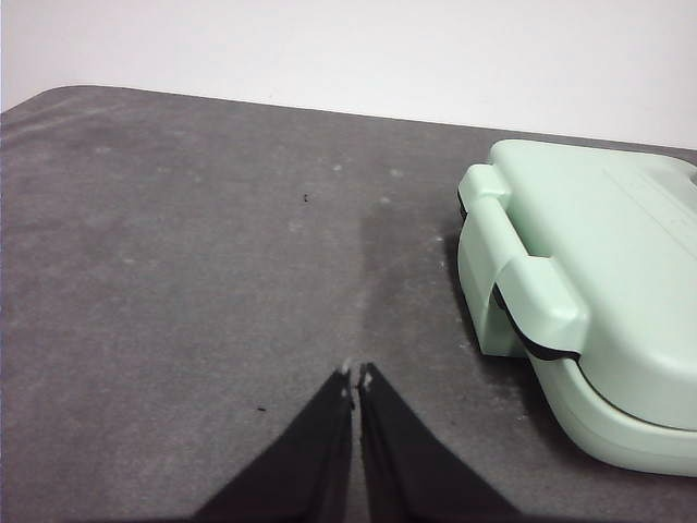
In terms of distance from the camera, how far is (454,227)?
0.44 metres

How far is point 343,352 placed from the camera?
29.4cm

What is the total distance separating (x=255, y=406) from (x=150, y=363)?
0.214ft

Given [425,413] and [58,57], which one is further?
[58,57]

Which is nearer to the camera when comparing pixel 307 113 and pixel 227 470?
pixel 227 470

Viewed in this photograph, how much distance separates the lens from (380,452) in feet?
0.28

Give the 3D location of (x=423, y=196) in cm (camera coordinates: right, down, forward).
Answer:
(6.6, -6.5, 48.9)

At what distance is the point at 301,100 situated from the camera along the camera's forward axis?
0.68 metres

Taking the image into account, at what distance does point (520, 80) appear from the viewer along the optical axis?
677 millimetres

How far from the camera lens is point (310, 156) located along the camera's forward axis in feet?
1.79

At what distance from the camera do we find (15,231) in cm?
36.0

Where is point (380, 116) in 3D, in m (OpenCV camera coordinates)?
(0.034, -0.205, 0.694)

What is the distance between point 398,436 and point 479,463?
178mm

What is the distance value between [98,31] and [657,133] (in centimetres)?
77.2

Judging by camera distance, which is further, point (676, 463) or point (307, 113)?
point (307, 113)

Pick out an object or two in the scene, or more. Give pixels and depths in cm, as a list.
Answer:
- griddle [610, 283]: 22.5 cm

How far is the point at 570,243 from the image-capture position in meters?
0.26

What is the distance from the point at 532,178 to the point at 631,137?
507 mm
